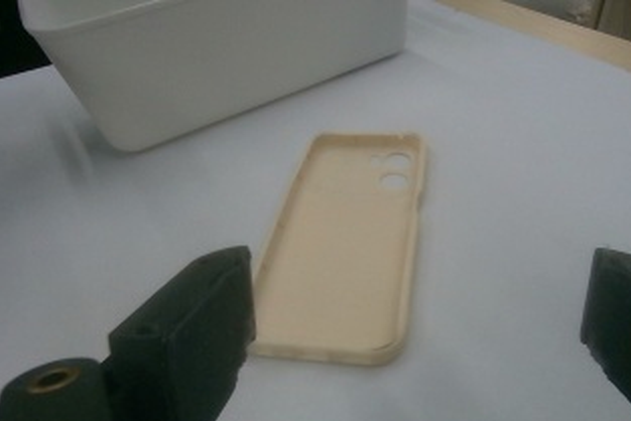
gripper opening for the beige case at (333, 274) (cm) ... 8.3
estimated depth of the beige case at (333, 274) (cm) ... 23.2
